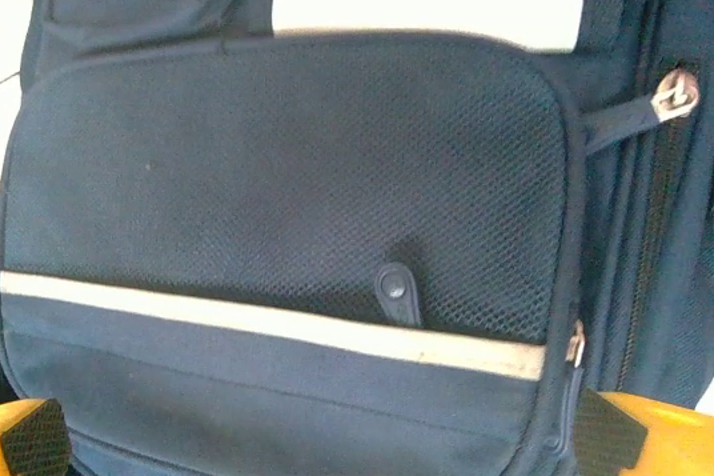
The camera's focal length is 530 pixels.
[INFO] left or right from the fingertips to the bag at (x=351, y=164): right
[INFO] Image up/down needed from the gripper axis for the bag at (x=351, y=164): up
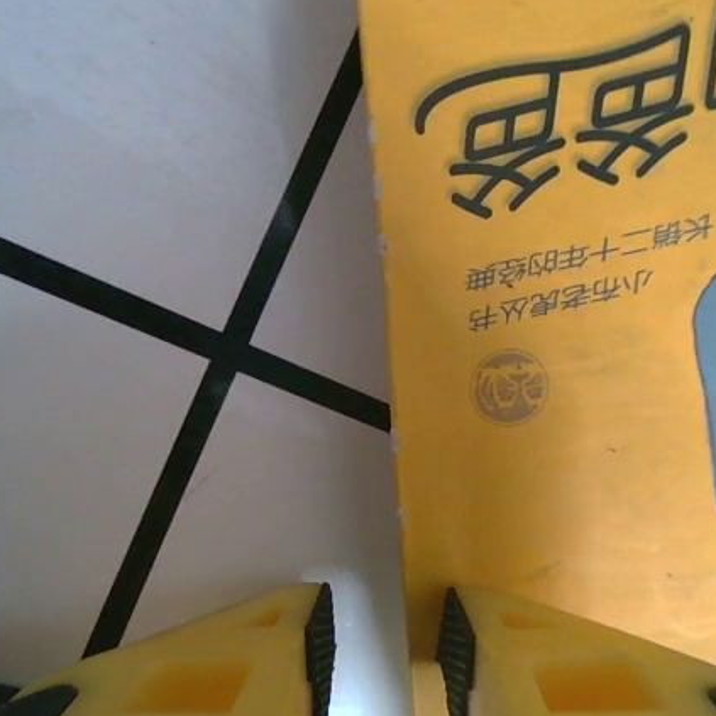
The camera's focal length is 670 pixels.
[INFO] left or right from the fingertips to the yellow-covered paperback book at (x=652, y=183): right
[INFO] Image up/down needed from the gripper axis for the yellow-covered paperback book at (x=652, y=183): up
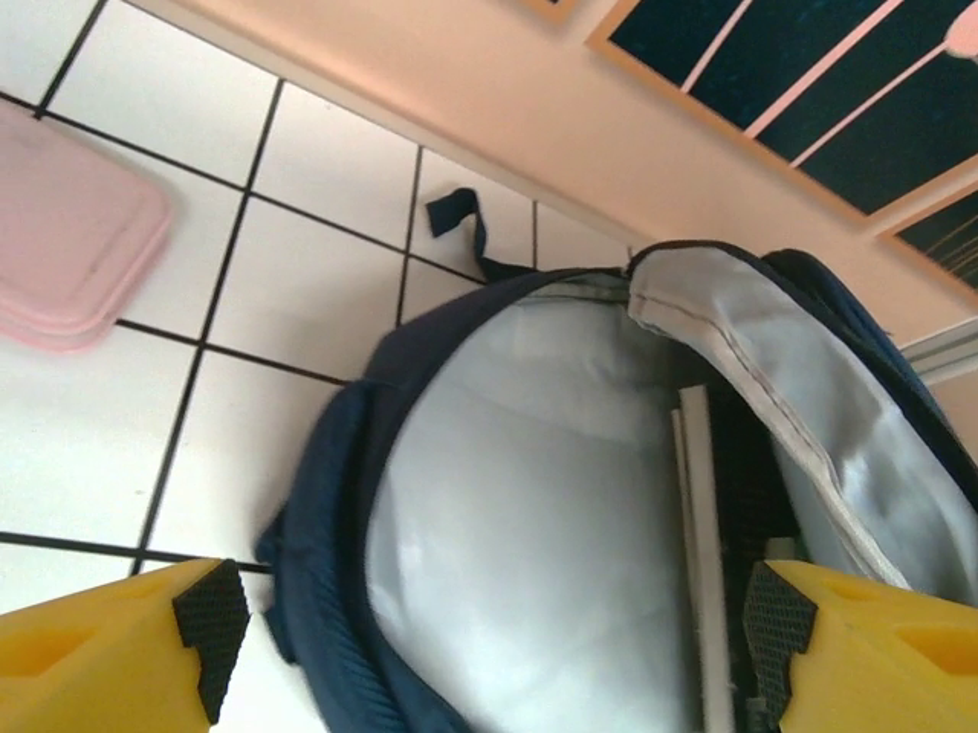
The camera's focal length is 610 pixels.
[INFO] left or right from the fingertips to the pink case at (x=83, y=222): left
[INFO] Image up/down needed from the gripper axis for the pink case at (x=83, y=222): up
